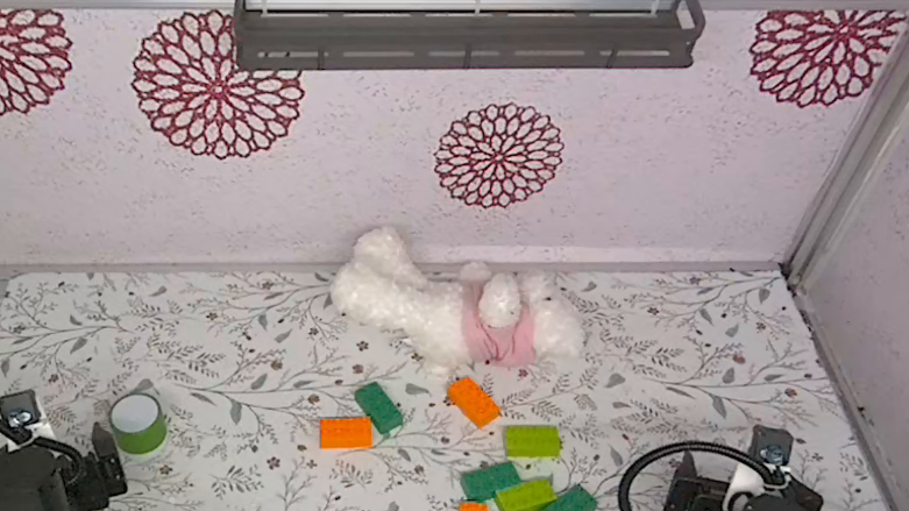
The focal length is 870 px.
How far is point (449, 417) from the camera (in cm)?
108.3
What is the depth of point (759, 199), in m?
1.199
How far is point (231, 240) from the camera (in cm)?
124.7
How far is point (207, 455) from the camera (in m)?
1.041
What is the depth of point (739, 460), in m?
0.798
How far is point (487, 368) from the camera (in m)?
1.134
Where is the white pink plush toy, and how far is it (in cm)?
(473, 317), 104.7 cm
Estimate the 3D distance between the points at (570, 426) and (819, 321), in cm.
45.9
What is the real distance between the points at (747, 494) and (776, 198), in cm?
55.1
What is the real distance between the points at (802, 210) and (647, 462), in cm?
60.9
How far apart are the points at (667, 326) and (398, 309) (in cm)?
39.2
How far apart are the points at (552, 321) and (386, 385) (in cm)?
22.1
